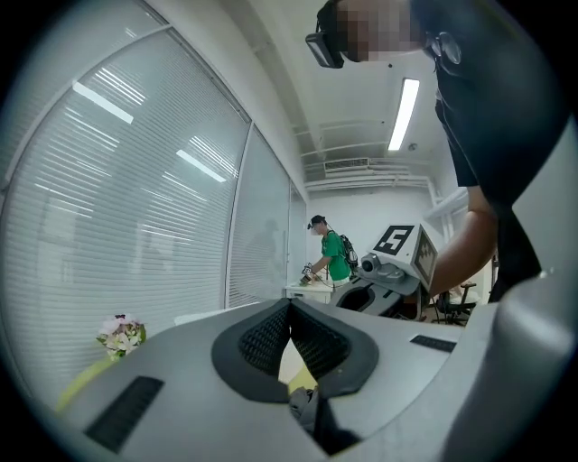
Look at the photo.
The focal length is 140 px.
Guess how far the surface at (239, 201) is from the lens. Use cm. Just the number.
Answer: 97.6
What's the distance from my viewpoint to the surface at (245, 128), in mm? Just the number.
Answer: 1027
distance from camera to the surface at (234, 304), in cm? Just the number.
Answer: 84.8
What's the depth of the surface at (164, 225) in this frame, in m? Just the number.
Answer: 0.494
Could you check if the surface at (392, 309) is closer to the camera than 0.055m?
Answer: No.
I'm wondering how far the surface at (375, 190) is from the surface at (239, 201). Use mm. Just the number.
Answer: 3132
